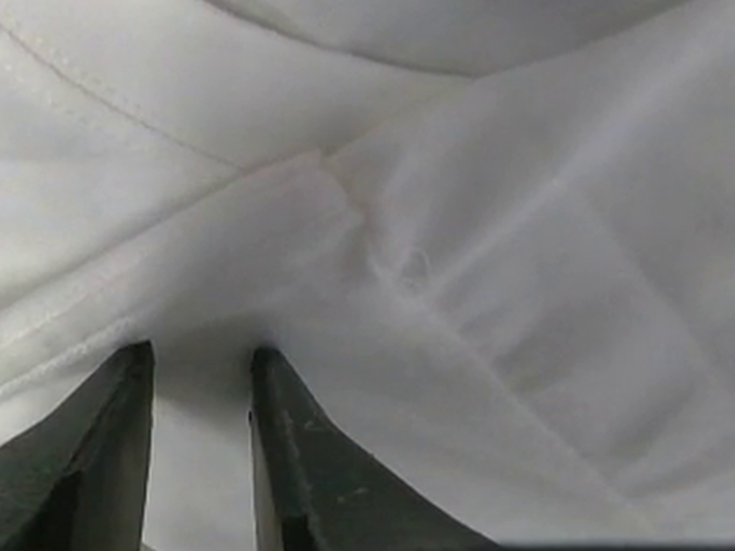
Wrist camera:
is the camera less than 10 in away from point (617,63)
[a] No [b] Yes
[b] Yes
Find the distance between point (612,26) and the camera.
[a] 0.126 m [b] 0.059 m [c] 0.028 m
[a] 0.126 m
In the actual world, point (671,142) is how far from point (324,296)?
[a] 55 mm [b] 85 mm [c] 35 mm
[a] 55 mm
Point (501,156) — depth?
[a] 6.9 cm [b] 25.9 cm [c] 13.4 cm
[c] 13.4 cm
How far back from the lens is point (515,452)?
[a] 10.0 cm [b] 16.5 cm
[b] 16.5 cm
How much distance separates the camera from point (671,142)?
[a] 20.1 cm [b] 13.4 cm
[b] 13.4 cm
